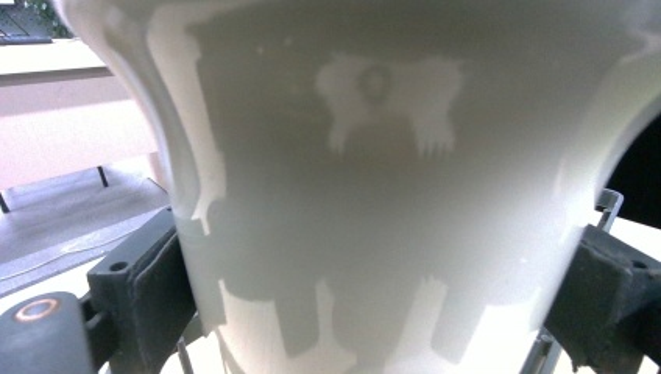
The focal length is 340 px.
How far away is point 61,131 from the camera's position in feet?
3.84

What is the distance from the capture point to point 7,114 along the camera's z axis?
1.06 m

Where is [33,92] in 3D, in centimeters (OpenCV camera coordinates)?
(-96.2, -30.7, 108.7)

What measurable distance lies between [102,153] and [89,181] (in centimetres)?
78.7

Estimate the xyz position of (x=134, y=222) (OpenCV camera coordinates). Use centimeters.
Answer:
(-90.3, 16.0, 155.2)

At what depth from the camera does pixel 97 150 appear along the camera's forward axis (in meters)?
1.27

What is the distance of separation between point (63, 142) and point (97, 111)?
0.16 metres

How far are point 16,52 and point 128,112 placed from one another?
0.35 metres

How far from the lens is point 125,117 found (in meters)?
1.29

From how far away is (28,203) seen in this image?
1.68 meters

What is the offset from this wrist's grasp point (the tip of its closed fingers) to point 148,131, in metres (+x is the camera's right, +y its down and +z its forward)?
(-0.750, -0.235, 1.258)

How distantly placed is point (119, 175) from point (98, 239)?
0.67 meters

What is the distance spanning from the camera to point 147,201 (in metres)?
1.71

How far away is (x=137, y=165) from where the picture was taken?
2.10 m

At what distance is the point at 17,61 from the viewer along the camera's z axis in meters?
1.04

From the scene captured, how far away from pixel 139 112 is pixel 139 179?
0.74 m

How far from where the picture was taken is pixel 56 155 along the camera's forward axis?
1.19 meters

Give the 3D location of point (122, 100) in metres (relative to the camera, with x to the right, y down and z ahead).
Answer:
(-0.786, -0.328, 1.268)

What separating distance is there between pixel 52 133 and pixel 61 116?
0.07 meters
